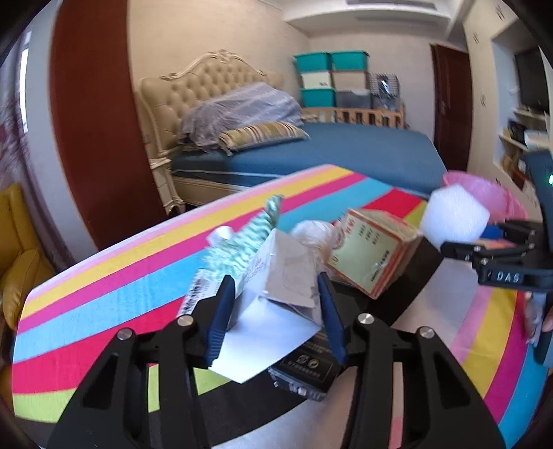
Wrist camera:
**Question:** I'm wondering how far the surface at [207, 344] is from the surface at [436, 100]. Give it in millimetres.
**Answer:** Estimated: 4211 mm.

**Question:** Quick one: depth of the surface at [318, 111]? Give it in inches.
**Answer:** The camera is 122.8 in from the surface at [318, 111].

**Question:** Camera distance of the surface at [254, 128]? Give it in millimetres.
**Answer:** 1274 mm or so.

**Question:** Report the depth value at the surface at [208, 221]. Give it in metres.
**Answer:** It's about 0.331 m away.

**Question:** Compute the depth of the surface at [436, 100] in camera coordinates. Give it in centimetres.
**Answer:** Estimated at 240.9 cm.

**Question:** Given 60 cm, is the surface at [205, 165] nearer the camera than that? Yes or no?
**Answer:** no

